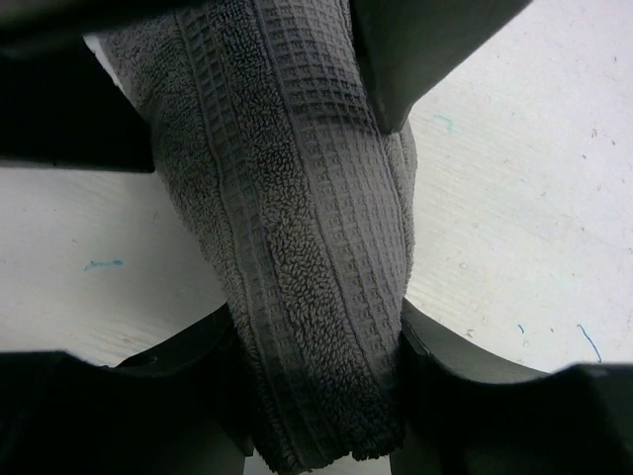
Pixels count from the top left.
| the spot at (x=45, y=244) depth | 17.4cm |
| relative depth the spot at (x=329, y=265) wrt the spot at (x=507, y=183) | -13.7cm |
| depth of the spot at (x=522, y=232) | 22.4cm |
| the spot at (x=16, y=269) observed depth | 17.0cm |
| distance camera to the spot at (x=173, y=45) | 10.7cm |
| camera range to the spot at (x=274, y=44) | 9.8cm |
